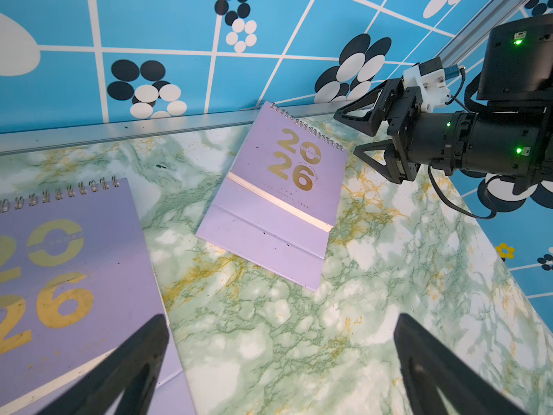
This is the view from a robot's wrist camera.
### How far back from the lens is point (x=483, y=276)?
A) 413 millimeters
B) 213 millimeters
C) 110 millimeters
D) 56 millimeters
A) 413 millimeters

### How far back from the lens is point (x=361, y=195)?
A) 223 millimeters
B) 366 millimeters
B) 366 millimeters

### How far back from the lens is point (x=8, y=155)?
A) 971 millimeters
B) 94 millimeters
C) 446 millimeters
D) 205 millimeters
D) 205 millimeters

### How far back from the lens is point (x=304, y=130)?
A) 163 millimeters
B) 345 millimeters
B) 345 millimeters

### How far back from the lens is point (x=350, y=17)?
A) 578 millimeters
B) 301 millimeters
B) 301 millimeters

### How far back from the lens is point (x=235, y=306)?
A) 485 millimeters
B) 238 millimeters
B) 238 millimeters

